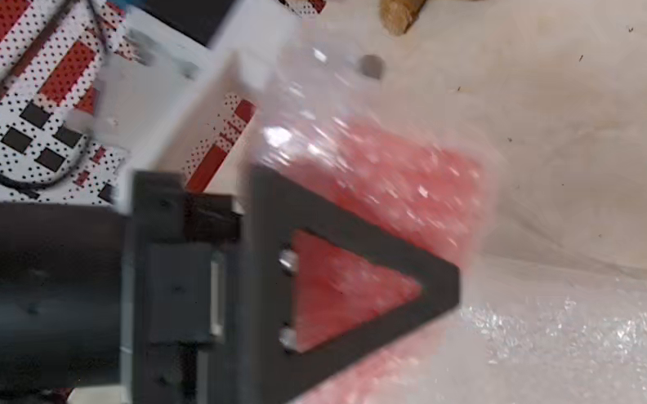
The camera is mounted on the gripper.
[request] Report the depth value at point [190, 272]. Roughly is fine. Don't use digits.
[reply] Seventeen centimetres.
[request] Report the depth value at point [384, 188]. Roughly is fine. Don't use digits.
[reply] Nineteen centimetres.
[request] Report the depth value at point [35, 279]. Roughly is fine. Don't use digits.
[reply] Nineteen centimetres.
[request] Report the depth value at point [108, 264]. Roughly is fine. Don't use digits.
[reply] Nineteen centimetres.
[request] Report the depth value at point [6, 352]. Roughly is fine. Don't use digits.
[reply] Nineteen centimetres.
